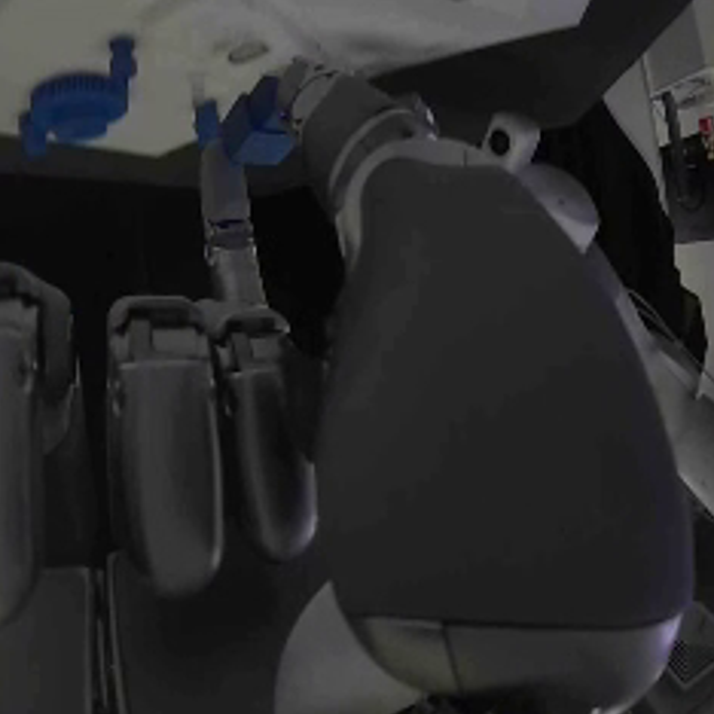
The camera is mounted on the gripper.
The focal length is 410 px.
**Looking at this photo, would you say point x=605, y=44 is nearer to the camera than the blue knob near x=74, y=105? Return a boolean.**
false

**Looking at this photo, would you say point x=147, y=105 is nearer to the camera than point x=663, y=263? Return a boolean.**
true

**Looking at this photo, would you say point x=251, y=62 is nearer to the camera than point x=96, y=38? Return a boolean.**
false

**Looking at this photo, would you say point x=321, y=16 is nearer to the camera than point x=556, y=59? Return a boolean.**
true

**Roughly how far is the blue knob near x=74, y=105 from point x=605, y=44 in the actual scene? Reply in plain English.**
About 391 mm apart.

**What is the direct line distance between point x=251, y=62 and point x=96, y=38? Reply in plain English.**
Just about 94 mm.

